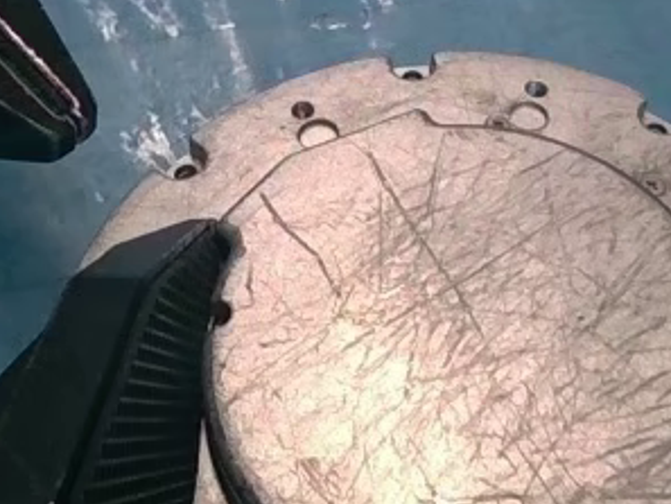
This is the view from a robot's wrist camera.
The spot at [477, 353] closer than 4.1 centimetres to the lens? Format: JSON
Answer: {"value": false}
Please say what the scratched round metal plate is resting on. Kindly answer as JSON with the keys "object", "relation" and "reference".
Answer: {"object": "scratched round metal plate", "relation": "on", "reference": "blue surface"}
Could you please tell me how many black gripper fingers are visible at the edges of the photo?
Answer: Two
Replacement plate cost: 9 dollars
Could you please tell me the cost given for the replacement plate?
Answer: 9 dollars
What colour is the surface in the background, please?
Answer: Blue, with pale scuff marks
